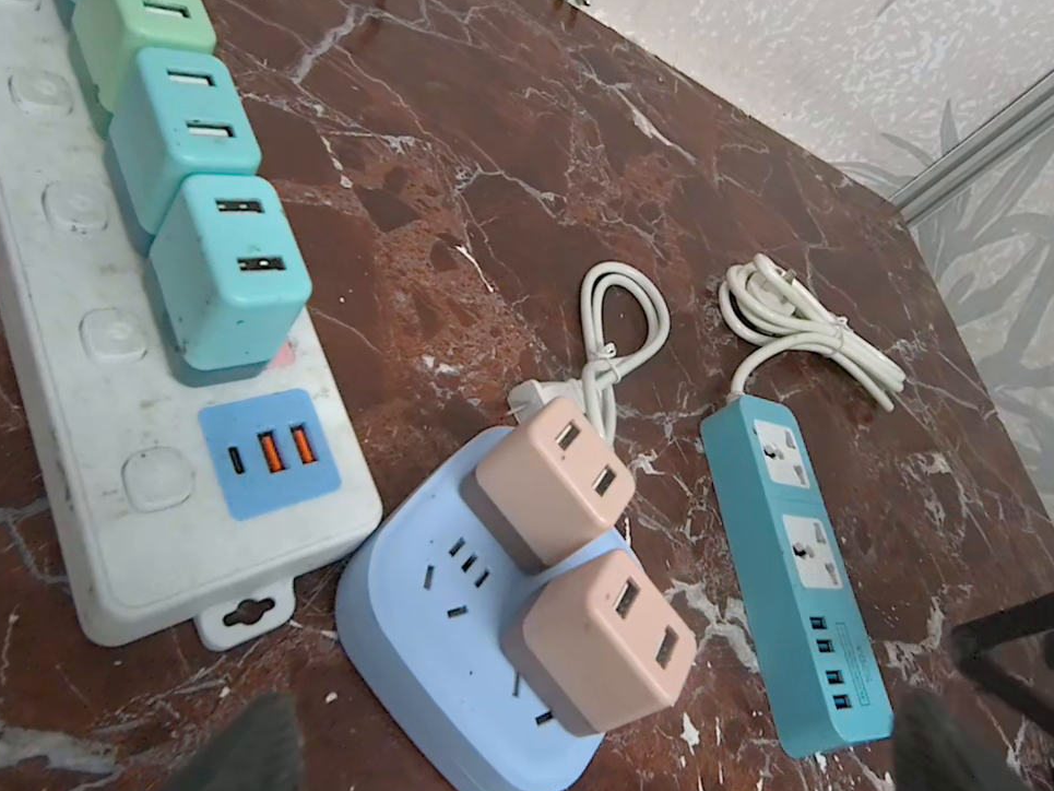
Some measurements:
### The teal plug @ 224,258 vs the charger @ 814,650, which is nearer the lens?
the teal plug

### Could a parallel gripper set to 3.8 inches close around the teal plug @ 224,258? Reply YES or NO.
YES

